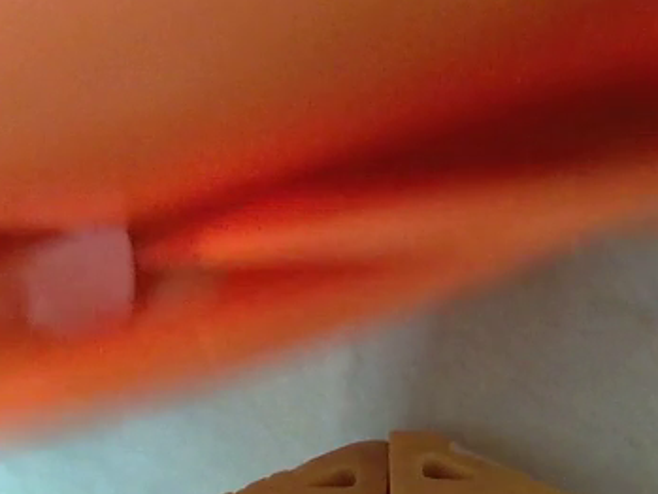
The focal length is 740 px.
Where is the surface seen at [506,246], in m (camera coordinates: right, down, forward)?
(0.021, 0.000, 0.085)

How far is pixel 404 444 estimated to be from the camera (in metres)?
0.09

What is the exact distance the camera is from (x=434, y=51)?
0.09 m

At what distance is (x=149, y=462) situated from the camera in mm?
128

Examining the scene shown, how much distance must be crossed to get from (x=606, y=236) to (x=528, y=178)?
0.01 metres

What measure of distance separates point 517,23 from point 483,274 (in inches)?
1.16

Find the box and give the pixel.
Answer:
(74, 281)

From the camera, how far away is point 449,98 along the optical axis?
85 millimetres

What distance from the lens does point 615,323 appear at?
8.0 centimetres

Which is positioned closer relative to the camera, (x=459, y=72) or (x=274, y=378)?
(x=459, y=72)

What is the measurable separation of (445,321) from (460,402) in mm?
10

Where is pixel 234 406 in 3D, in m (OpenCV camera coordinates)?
(-0.014, 0.024, 0.115)

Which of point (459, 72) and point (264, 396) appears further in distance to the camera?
point (264, 396)

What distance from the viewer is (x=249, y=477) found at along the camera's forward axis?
0.374 ft

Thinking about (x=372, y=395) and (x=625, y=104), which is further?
(x=372, y=395)

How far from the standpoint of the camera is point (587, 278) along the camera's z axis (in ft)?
0.27

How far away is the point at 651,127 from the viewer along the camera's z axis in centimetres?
7.5
